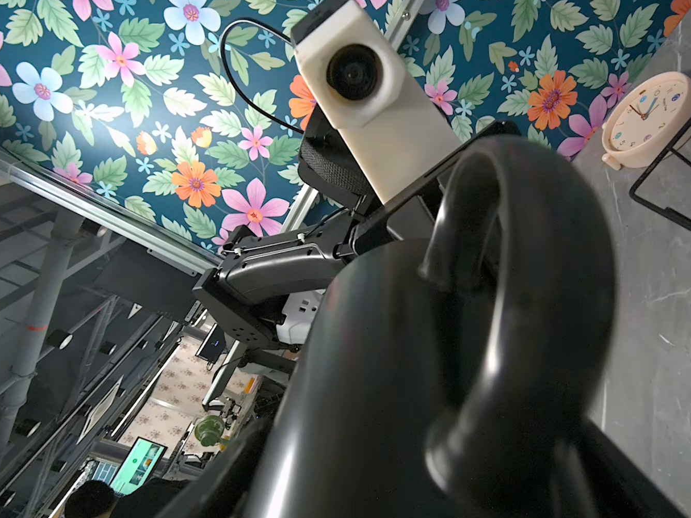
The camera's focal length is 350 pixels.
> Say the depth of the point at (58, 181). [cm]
Its depth is about 79.0 centimeters.
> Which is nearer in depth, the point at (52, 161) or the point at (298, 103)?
Closer: the point at (298, 103)
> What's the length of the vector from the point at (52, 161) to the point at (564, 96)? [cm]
Looks like 98.3 centimeters.
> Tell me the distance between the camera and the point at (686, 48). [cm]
About 41.4 centimeters from the camera.
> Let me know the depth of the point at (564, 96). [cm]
It's 58.7 centimeters away.
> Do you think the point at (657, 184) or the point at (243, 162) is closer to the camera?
The point at (657, 184) sits closer.
